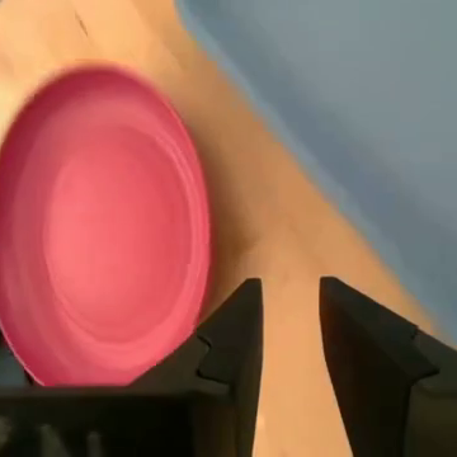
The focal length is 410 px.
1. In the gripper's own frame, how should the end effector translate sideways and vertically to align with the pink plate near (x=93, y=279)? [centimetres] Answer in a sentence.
It's 14.4 cm left and 9.9 cm down.
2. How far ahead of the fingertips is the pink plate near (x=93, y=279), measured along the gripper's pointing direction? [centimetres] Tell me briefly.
Roughly 20.1 cm.
